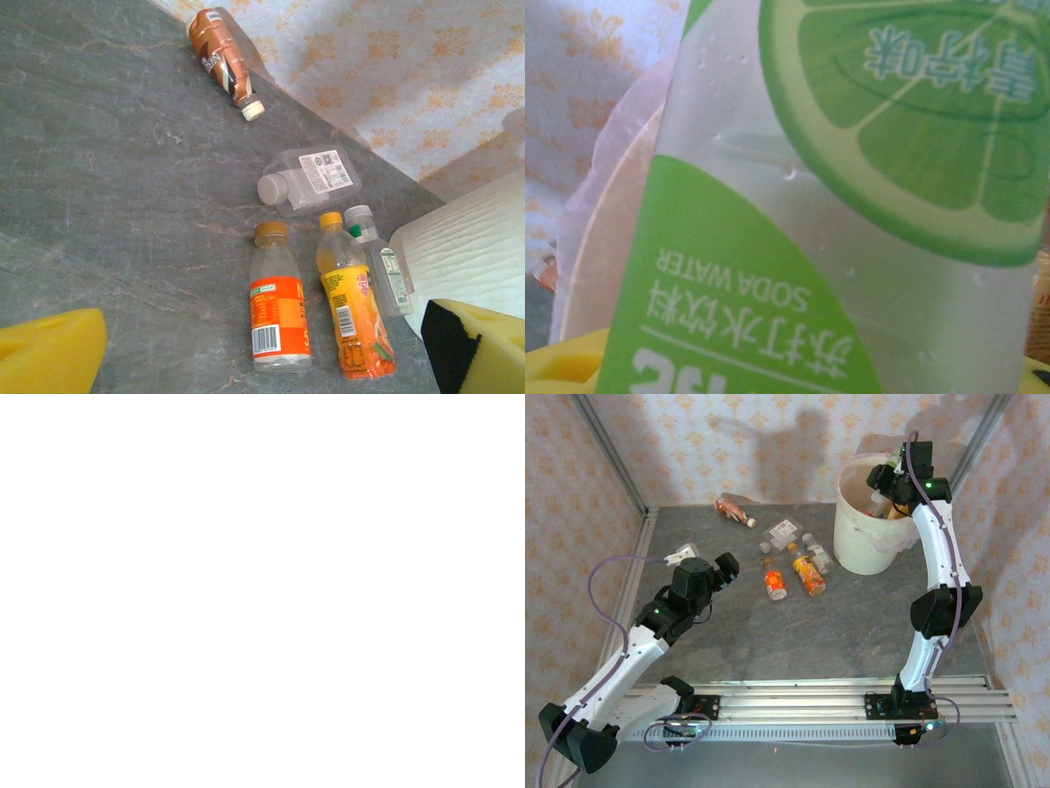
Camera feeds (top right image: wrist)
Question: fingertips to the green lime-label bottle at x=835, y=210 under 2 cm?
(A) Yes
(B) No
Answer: B

